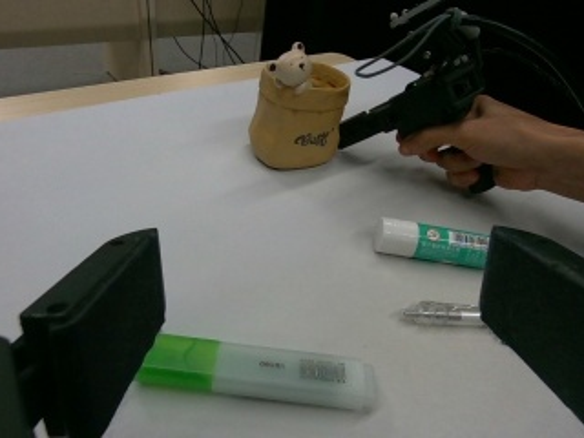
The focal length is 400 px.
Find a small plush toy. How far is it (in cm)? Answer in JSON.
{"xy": [292, 64], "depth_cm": 31.1}
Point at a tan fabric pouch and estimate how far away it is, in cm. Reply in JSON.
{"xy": [298, 117], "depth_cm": 33.3}
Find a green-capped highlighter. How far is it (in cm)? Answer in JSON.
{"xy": [261, 373], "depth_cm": 19.3}
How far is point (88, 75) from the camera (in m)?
2.07
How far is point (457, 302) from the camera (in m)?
0.27
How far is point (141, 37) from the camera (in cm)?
160.4
